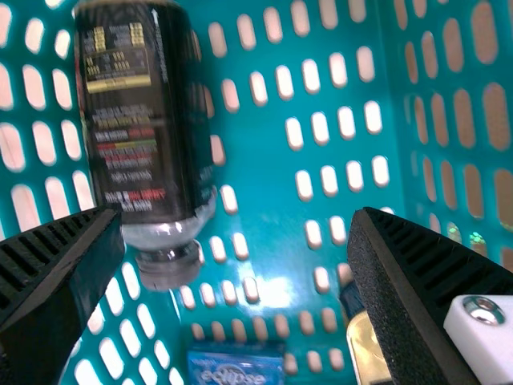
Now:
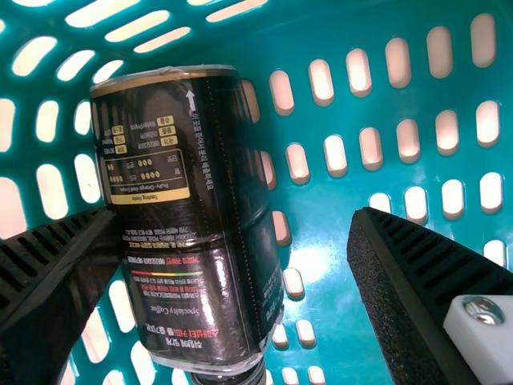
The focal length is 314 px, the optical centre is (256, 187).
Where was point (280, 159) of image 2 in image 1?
[217, 91]
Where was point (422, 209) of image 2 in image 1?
[324, 132]
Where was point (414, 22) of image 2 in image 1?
out of view
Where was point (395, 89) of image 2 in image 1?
[299, 37]
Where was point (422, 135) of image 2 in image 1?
[321, 73]
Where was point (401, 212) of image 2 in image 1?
[310, 135]
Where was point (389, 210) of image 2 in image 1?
[300, 133]
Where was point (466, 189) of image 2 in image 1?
[355, 115]
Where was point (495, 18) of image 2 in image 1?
out of view
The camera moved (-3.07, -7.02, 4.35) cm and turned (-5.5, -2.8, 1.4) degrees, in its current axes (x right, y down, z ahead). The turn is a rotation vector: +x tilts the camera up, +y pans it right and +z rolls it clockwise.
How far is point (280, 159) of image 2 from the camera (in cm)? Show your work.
Same point in image 1: (217, 91)
Lens distortion: small
Corrected for the turn = (217, 91) rotated by (5.5, 2.8, -1.4) degrees = (229, 58)
Parallax in y = 58 - 159 = -101 px
Pixels from centre = 58 - 187 = -129 px
Depth = (focal length × move down - pixels from centre × move ahead) / parallax = (314 × (-7.02) - (-129) × 4.35) / (-101) = (-2204.28 - (-561.15)) / (-101) = -1643.13 / (-101) = 16.3 cm
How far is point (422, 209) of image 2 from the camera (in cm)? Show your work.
Same point in image 1: (324, 132)
Lens distortion: small
Corrected for the turn = (324, 132) rotated by (5.5, 2.8, -1.4) degrees = (340, 98)
Parallax in y = 98 - 209 = -111 px
Pixels from centre = 98 - 187 = -89 px
Depth = (focal length × move down - pixels from centre × move ahead) / parallax = (314 × (-7.02) - (-89) × 4.35) / (-111) = (-2204.28 - (-387.15)) / (-111) = -1817.13 / (-111) = 16.4 cm
